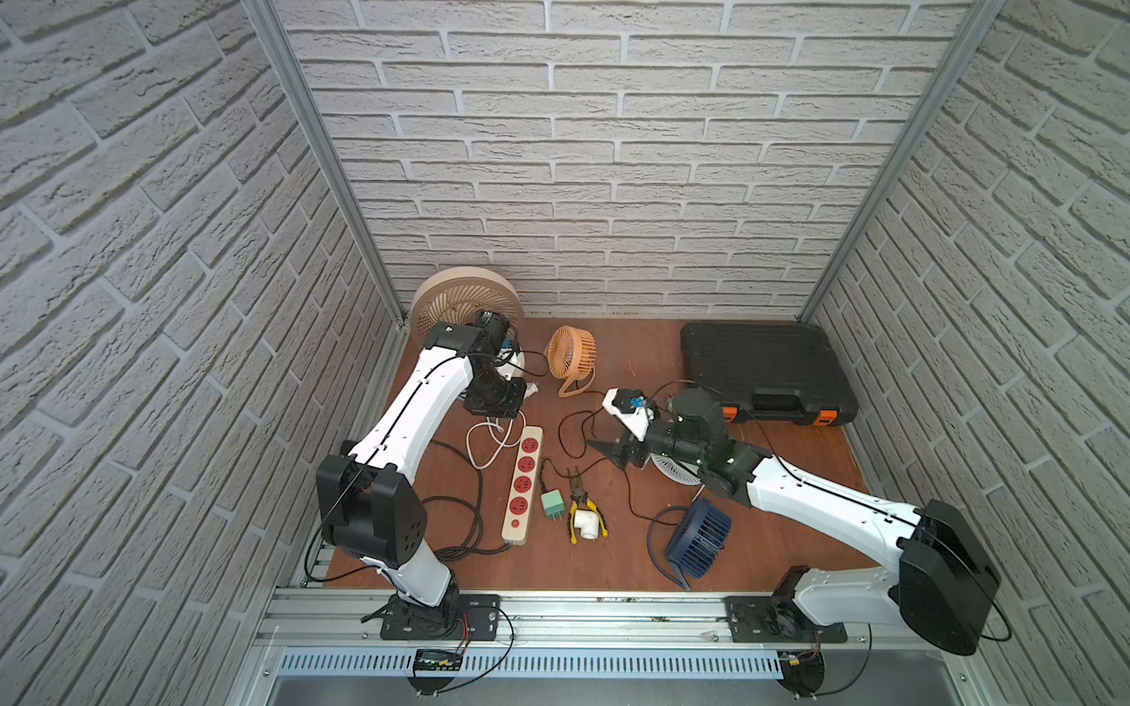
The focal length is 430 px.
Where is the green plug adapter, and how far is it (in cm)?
(552, 501), 87.0 cm
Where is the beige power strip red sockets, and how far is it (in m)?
(516, 523), 0.833 m
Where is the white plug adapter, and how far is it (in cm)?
(587, 520), 83.5 cm
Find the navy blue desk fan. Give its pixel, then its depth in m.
(698, 540), 0.718 m
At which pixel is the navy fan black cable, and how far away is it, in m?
(669, 508), 0.879 m
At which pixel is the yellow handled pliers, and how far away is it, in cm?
(580, 500), 88.4 cm
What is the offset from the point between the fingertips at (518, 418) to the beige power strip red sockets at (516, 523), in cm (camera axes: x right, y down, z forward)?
-0.5, 20.9, 1.3
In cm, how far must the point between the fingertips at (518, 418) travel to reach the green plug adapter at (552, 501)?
19.5
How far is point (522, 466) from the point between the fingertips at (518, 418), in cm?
14.6
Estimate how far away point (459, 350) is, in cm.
56.4
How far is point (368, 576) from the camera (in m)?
0.802
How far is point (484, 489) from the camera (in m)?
0.909
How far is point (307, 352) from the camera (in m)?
0.857
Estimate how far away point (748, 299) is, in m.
1.243
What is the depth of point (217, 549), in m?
0.652
